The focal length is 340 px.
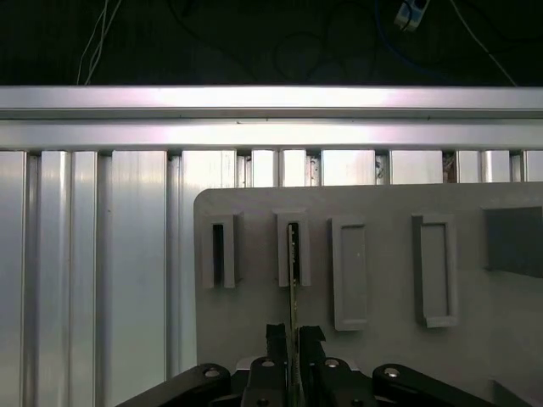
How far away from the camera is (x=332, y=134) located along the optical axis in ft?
0.638

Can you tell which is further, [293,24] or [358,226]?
[293,24]

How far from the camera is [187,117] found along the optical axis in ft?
0.639

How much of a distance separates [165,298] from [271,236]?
6.9 cm

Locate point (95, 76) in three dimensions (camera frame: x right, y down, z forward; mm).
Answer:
(-543, -410, 1036)

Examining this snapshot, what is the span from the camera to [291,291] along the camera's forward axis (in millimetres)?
157

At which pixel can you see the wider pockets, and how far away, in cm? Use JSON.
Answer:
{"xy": [349, 271], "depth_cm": 17.4}

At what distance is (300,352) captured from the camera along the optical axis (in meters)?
0.137

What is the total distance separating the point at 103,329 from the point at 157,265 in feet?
0.153

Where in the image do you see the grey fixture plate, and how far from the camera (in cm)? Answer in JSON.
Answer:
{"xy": [255, 313], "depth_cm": 18.2}

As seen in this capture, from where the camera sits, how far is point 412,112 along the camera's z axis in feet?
0.642

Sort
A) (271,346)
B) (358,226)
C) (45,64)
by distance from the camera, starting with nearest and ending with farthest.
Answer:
(271,346), (358,226), (45,64)

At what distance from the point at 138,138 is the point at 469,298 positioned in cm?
20.6

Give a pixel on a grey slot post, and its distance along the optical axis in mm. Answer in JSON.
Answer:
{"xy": [283, 250], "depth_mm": 166}

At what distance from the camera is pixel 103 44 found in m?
1.040

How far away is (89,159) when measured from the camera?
0.190m

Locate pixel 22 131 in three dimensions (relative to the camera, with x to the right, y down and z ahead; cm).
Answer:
(-14.1, -4.4, 19.0)

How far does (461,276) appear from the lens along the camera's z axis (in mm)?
184

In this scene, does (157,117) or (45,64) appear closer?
(157,117)

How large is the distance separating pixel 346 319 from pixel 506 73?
4.045ft
